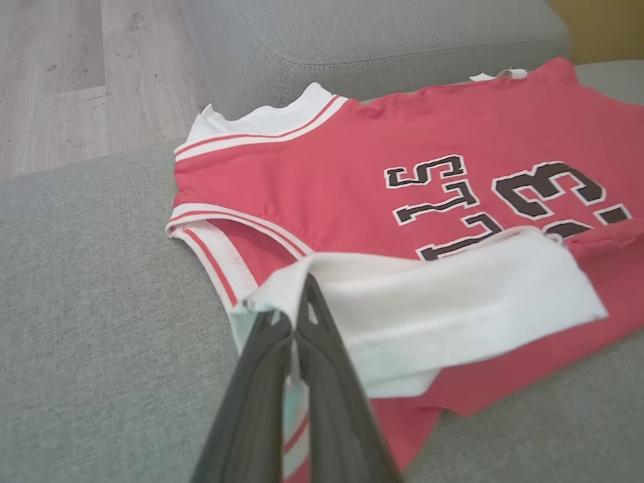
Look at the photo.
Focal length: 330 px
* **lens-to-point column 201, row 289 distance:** 18 centimetres
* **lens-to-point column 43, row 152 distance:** 71 centimetres
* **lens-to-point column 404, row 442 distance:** 14 centimetres
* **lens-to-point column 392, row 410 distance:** 15 centimetres
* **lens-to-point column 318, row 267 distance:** 11 centimetres
